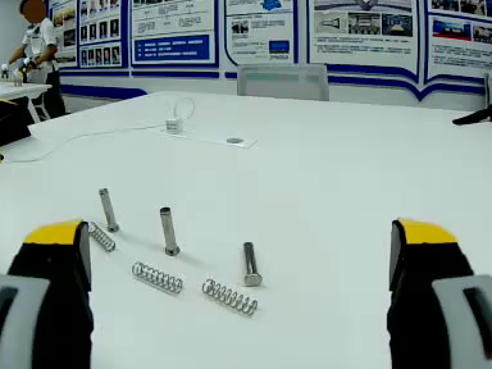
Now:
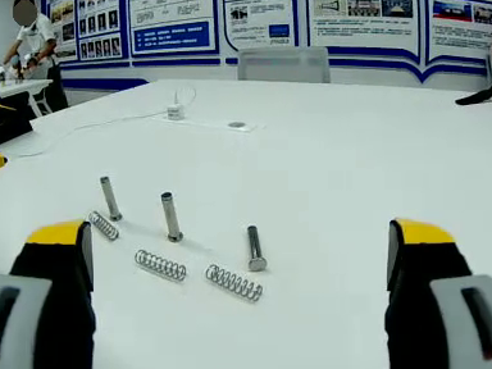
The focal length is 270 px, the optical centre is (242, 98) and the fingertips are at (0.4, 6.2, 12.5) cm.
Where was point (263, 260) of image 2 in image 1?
[258, 276]
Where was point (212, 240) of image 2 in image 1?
[208, 255]
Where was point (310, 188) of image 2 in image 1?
[306, 206]
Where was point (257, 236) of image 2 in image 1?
[253, 252]
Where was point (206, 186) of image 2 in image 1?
[204, 201]
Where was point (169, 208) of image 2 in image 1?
[167, 222]
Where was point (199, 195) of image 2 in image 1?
[196, 208]
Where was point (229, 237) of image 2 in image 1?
[226, 253]
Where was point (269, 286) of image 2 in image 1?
[264, 301]
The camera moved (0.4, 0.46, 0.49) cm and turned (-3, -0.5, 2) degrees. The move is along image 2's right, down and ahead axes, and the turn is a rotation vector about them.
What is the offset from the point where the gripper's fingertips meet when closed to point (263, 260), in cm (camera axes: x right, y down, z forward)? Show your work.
Same point in image 1: (258, 276)
Lens distortion: too large to triangulate
Depth ~ 21.2 cm
Right of the camera ~ 1.9 cm
Down from the camera ~ 14.7 cm
From the fingertips = (right, down, depth) - fingertips = (1.9, 14.7, 21.2) - (0.4, 6.2, 12.5) = (1.5, 8.5, 8.7) cm
If I closed now, would that point be between the fingertips? no
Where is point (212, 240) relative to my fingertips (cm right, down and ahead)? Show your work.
Same point in image 1: (208, 255)
Lens distortion: too large to triangulate
Depth ~ 26.0 cm
Right of the camera ~ -3.2 cm
Down from the camera ~ 15.2 cm
From the fingertips = (right, down, depth) - fingertips = (-3.2, 15.2, 26.0) - (0.4, 6.2, 12.5) = (-3.6, 9.0, 13.5) cm
If I closed now, would that point be between the fingertips? no
